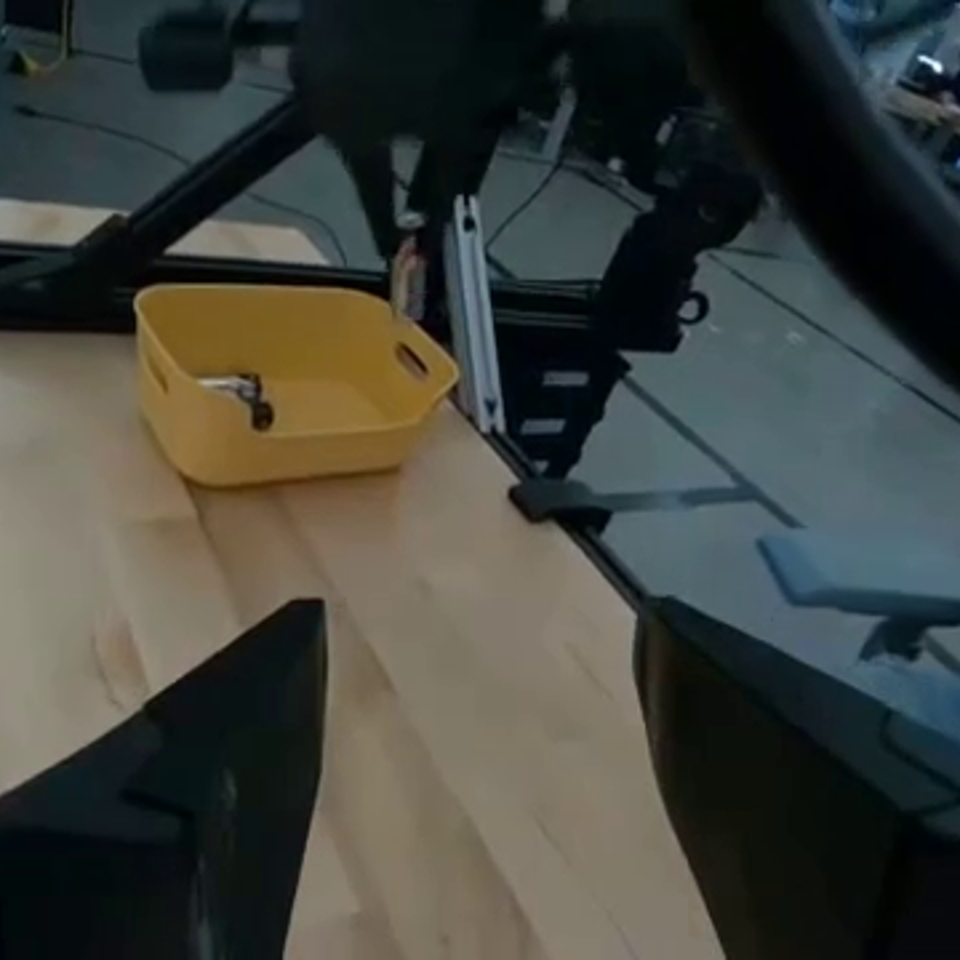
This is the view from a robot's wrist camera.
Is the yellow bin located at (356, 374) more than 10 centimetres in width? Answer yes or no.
yes

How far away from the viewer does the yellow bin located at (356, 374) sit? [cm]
It's roughly 51.4 centimetres from the lens.

